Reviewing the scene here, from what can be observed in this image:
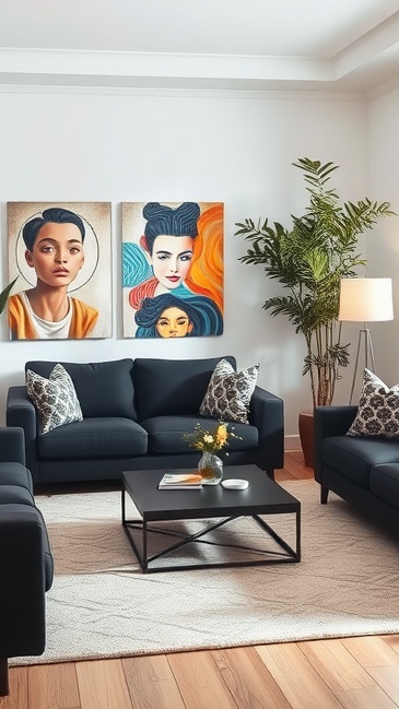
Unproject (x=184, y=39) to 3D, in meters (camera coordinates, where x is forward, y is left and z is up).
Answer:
(5.81, 0.10, 2.07)

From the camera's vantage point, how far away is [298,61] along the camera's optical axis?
6.38 metres

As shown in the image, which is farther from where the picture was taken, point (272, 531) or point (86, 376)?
point (86, 376)

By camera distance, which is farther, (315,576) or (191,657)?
(315,576)

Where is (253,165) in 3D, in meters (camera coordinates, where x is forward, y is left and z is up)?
(6.82, -0.41, 1.45)

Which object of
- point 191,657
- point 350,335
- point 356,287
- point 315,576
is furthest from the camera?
point 350,335

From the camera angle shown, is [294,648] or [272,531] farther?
[272,531]

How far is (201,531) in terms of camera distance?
15.4 feet

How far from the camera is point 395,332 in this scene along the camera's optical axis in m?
6.73

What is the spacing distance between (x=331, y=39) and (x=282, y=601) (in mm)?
3800

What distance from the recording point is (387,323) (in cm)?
686

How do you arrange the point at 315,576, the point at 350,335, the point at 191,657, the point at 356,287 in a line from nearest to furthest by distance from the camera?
the point at 191,657
the point at 315,576
the point at 356,287
the point at 350,335

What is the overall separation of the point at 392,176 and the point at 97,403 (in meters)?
2.76

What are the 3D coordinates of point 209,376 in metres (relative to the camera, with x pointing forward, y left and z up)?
(6.28, -0.07, -0.16)

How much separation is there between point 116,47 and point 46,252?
1.53 m

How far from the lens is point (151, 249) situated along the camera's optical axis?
6.64 m

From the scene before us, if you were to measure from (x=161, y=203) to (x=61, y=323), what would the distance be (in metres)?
1.17

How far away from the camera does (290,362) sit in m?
6.99

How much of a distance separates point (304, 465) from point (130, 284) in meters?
1.86

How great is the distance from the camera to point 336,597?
151 inches

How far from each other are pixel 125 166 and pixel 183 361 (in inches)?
60.5

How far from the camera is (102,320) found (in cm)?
662

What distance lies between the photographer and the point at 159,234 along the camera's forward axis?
6642 millimetres
